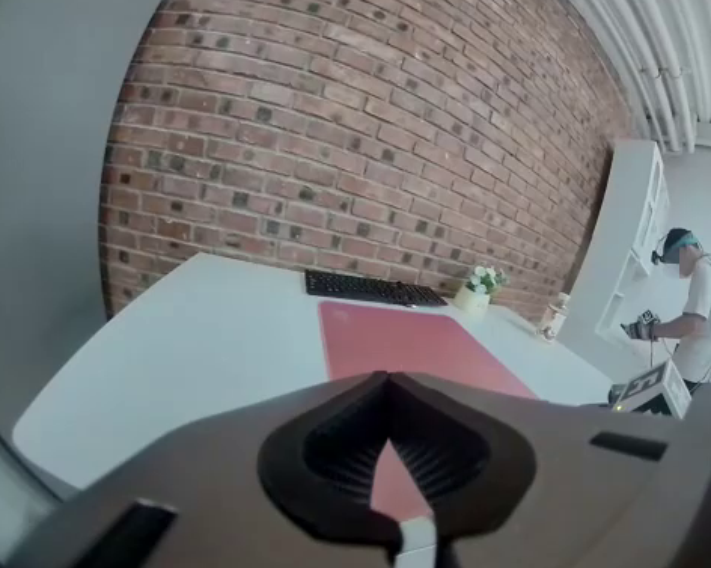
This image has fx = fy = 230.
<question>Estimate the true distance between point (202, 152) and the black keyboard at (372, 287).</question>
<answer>roughly 600 mm</answer>
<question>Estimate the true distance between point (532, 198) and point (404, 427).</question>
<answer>roughly 1099 mm</answer>
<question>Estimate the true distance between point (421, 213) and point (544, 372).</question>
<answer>roughly 591 mm</answer>
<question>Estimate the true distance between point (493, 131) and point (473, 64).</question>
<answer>roughly 255 mm</answer>
